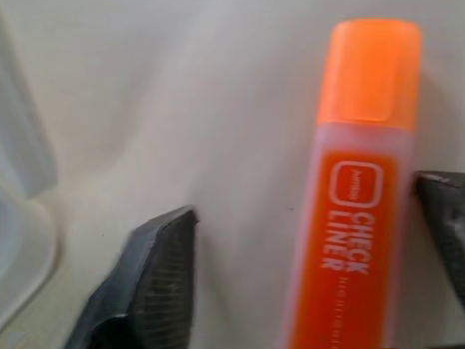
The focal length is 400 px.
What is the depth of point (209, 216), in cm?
11.1
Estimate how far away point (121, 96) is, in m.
0.130
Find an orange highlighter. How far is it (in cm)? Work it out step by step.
Pixel: (357, 198)
Edge pixels: (307, 190), (407, 201)
Span in pixels = sqrt((407 - 307)^2 + (201 - 190)^2) = 101 px
Physical span ≈ 2.3 cm
Distance = focal length * physical span / span in pixels = 400 * 2.3 / 101 = 9.1 cm
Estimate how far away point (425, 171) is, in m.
0.100
